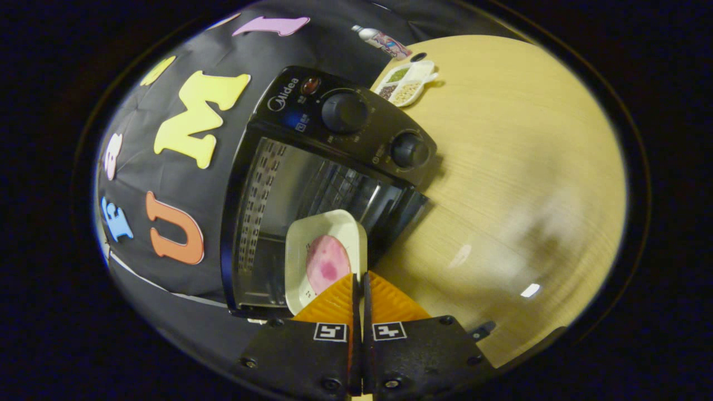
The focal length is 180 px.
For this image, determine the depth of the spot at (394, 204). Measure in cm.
21cm
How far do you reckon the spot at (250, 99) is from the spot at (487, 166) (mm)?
583mm
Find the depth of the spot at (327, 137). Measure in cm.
12cm
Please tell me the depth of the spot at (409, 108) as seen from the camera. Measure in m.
0.27m
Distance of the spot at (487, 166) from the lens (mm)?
150mm
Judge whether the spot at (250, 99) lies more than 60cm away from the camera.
Nope
